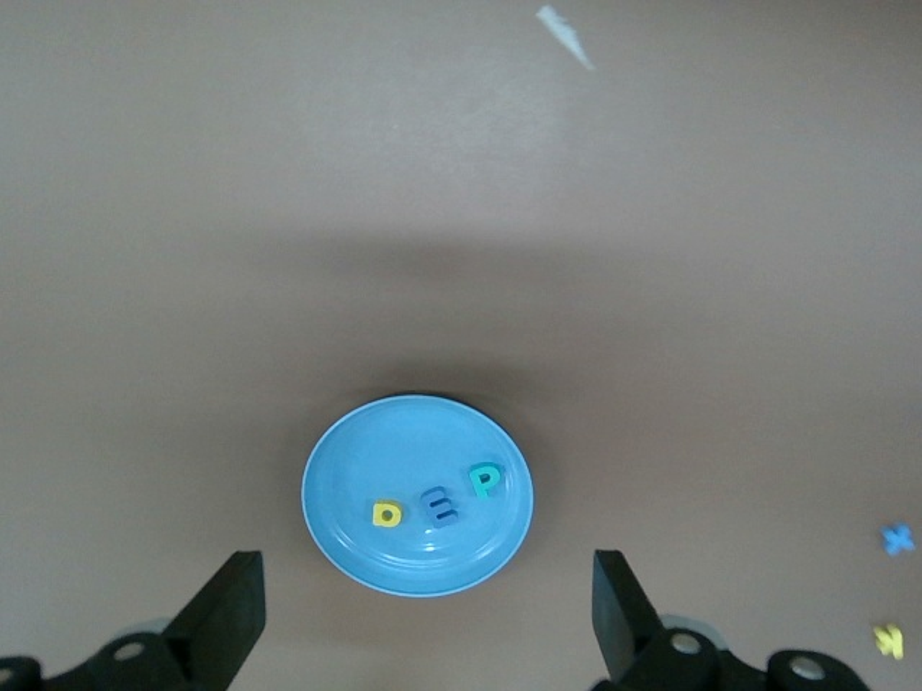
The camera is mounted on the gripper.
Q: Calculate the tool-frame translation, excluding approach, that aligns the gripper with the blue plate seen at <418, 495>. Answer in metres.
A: left by 0.032 m; down by 0.096 m
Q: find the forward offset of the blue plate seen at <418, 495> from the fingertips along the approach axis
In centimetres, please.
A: roughly 32.8 cm
